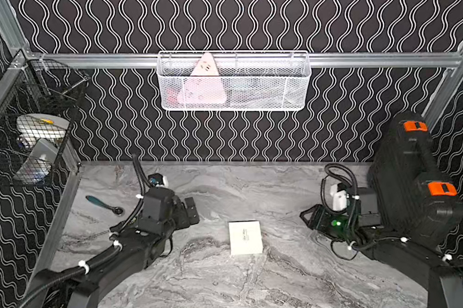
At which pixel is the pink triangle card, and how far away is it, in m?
(205, 84), 0.879 m
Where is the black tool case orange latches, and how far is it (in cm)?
(419, 201), 81.4 cm
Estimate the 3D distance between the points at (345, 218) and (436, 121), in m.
0.550
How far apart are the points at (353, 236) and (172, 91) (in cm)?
56.4
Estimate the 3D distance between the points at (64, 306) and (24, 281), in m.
0.586
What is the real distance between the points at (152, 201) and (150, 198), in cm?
0.8
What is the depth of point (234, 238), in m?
1.000
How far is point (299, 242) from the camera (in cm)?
103.3
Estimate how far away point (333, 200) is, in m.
0.874
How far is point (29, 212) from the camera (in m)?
0.999
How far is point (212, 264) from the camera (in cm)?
98.4
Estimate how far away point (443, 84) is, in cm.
100.9
